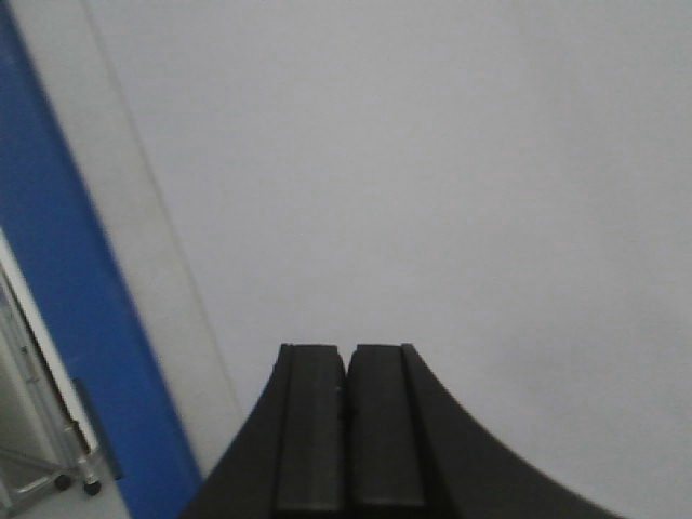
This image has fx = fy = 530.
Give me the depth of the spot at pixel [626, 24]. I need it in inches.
About 8.2 in.

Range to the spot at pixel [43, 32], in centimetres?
30.3 cm from the camera.

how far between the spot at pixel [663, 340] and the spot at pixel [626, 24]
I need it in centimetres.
I get 12.8 cm.

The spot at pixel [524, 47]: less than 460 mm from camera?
yes

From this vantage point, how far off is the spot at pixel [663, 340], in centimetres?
Roughly 22.3 cm from the viewpoint.

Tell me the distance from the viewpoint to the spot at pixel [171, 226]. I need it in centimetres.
The camera is 31.4 cm from the spot at pixel [171, 226].

